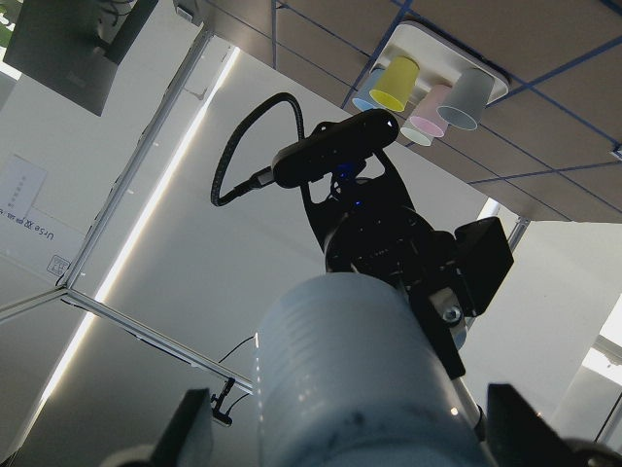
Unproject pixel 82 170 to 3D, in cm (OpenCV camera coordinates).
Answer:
(-125.3, -34.1, 245.1)

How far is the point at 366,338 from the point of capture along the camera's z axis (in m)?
0.130

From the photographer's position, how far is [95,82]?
1.181 m

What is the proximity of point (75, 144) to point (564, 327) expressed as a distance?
2972 mm

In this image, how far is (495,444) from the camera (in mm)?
139

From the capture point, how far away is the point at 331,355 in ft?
0.408

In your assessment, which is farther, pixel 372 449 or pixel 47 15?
pixel 47 15

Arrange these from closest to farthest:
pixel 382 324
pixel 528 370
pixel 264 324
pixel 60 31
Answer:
pixel 382 324, pixel 264 324, pixel 60 31, pixel 528 370

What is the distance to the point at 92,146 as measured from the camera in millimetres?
2441

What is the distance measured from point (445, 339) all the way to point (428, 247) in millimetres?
91

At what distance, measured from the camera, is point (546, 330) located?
2.678 metres

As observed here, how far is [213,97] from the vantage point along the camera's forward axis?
2.412 m

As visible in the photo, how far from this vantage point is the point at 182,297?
2.526 meters

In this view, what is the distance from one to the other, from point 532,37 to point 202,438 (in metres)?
0.675

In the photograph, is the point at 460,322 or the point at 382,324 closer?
the point at 382,324

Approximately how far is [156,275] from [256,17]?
1.772 metres

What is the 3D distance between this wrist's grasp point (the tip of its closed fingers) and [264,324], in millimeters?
39

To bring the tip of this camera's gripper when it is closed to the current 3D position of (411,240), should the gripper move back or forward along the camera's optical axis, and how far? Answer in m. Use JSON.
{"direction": "forward", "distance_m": 0.102}

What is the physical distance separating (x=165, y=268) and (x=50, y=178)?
0.785m

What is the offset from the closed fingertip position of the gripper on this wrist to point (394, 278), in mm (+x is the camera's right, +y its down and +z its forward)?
(30, -34, 74)

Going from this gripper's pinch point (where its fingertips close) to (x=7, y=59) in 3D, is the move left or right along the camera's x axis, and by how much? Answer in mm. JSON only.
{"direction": "left", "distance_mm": 593}

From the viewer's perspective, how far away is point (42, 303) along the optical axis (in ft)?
4.267

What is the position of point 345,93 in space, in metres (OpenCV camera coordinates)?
(0.091, -0.389, 1.261)

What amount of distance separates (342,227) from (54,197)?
8.577 ft

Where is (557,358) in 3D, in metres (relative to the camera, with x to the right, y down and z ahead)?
(1.463, 0.747, 2.700)

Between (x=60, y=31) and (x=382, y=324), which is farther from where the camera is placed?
(x=60, y=31)

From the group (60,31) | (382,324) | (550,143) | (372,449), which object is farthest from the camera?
(60,31)
